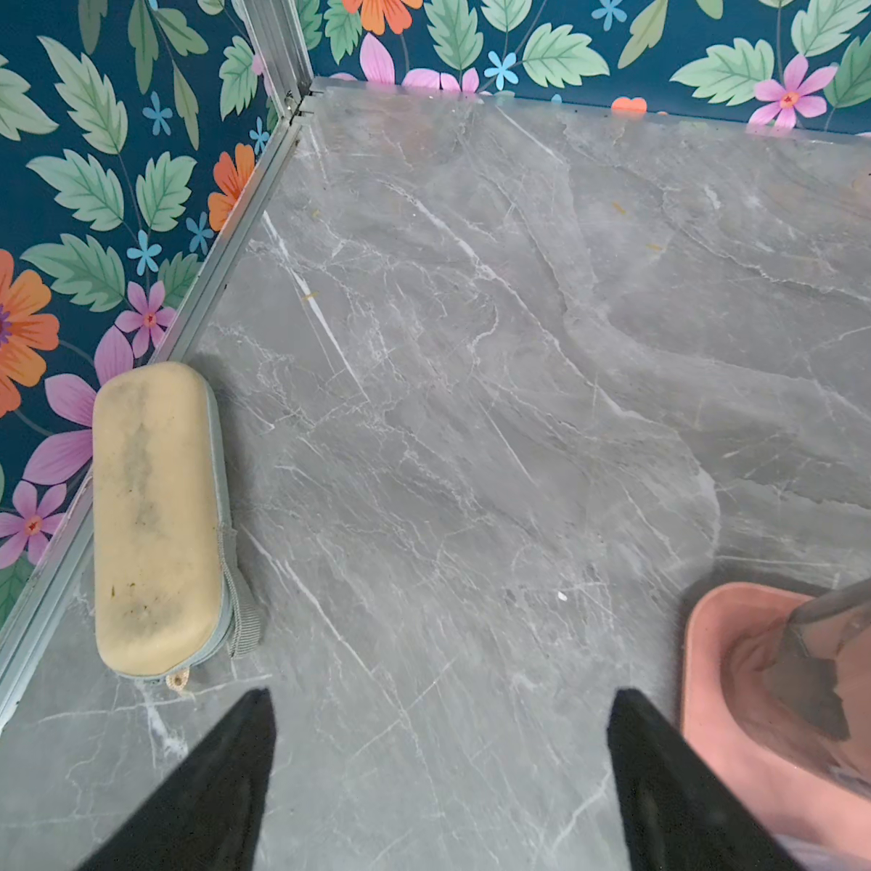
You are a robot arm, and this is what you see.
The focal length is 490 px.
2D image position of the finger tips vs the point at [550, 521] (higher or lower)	Lower.
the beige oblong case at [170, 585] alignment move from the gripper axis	Left 14 cm; down 9 cm.
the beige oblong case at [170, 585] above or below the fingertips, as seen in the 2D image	Above.
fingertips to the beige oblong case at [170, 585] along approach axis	14 cm.
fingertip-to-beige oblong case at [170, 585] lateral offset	Left 14 cm.
